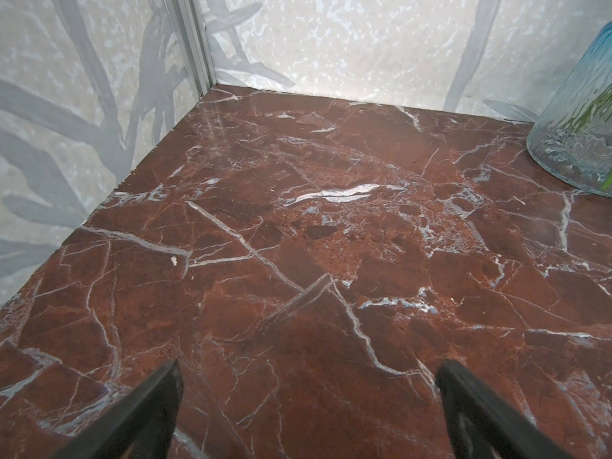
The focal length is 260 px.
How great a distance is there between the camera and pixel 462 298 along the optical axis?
18.9 cm

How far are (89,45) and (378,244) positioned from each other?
1.117 feet

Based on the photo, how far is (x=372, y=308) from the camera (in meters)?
0.18

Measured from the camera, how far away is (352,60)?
372mm

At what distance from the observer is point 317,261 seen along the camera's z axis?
0.681 feet

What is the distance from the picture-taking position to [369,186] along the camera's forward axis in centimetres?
26.2

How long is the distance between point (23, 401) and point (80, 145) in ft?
0.73

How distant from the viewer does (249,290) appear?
192 mm

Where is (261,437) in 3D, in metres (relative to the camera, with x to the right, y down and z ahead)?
(-0.024, 0.106, 0.140)

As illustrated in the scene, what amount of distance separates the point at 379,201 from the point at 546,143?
0.680ft

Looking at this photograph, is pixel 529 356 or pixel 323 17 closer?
pixel 529 356

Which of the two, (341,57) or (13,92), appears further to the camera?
(341,57)

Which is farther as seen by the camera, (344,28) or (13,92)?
(344,28)

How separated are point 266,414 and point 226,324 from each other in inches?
2.30

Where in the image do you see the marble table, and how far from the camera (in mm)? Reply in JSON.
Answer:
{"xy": [341, 245], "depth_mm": 217}

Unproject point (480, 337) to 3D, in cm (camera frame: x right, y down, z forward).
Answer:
(11.9, 6.8, 17.2)

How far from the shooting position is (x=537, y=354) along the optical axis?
165 mm

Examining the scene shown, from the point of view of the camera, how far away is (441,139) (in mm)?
315
